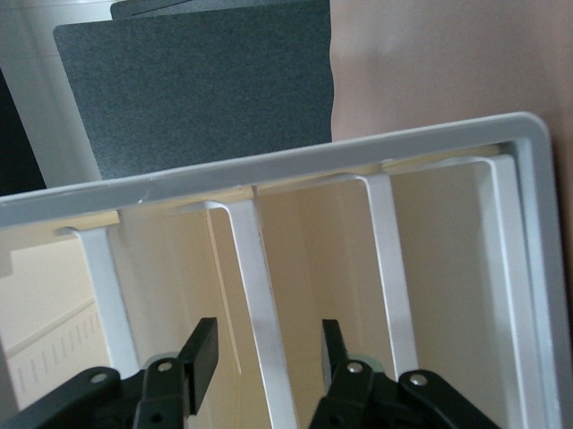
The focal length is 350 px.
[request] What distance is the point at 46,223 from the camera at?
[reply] Roughly 15.1 centimetres.
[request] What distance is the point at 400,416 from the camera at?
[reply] Roughly 10.3 centimetres.
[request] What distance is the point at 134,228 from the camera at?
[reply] Roughly 16.9 centimetres.
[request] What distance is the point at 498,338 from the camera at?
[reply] Roughly 20.4 centimetres.
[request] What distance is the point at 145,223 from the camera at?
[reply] Roughly 17.8 centimetres.
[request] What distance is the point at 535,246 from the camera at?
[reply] Roughly 17.5 centimetres.
